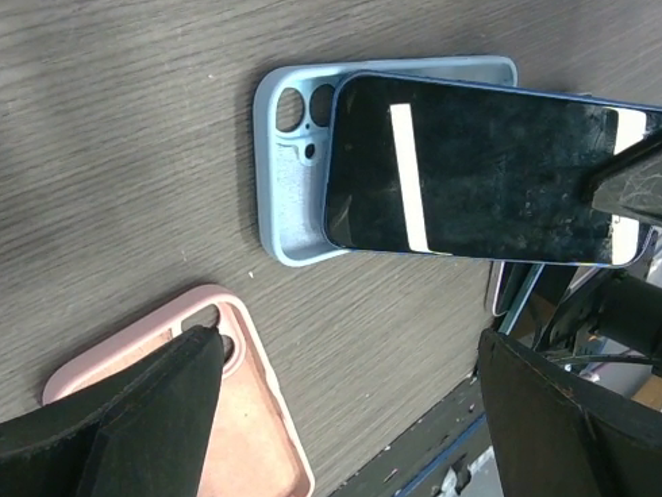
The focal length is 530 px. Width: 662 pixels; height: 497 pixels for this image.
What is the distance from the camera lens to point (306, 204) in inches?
8.48

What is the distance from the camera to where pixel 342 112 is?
19.6 centimetres

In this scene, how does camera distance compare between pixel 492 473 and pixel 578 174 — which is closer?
pixel 578 174

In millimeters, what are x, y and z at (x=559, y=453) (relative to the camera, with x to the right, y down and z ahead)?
(39, 35, 86)

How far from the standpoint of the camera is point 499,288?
345 mm

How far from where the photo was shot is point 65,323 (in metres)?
0.17

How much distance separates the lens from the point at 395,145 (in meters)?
0.20

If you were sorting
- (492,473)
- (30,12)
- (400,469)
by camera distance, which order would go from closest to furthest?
(30,12), (400,469), (492,473)

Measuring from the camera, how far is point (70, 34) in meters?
0.15

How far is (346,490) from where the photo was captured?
325 mm

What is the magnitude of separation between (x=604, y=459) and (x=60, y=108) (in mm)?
155

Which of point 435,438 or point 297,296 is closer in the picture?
point 297,296

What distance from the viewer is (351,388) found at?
290 millimetres

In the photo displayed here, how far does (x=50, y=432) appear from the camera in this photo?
7.5 centimetres

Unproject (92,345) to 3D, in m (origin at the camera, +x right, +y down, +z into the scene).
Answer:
(-0.081, 0.033, 0.183)

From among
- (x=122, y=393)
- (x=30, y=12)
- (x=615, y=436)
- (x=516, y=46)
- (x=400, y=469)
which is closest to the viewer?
(x=615, y=436)

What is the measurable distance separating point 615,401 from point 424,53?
18.7cm

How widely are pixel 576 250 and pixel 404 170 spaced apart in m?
0.09

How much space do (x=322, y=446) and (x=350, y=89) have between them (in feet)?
0.64

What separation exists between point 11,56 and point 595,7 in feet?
1.02

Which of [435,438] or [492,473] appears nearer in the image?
[435,438]

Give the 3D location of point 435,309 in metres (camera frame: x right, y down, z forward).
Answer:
(0.064, 0.037, 0.317)

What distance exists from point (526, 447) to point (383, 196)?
0.12 metres
